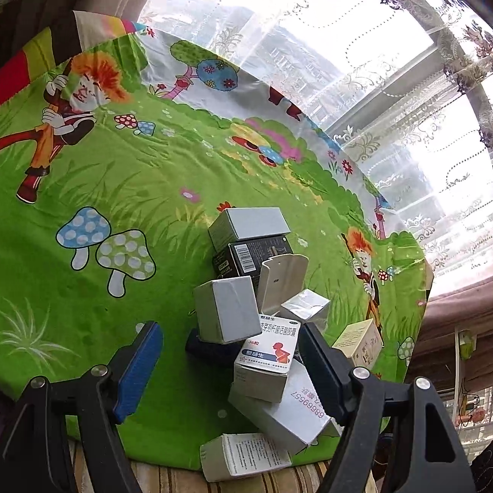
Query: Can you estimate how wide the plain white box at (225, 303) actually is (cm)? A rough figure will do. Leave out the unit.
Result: 5
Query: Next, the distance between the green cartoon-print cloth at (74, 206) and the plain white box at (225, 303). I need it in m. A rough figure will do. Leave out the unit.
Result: 0.17
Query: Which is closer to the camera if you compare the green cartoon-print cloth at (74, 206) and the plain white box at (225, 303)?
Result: plain white box
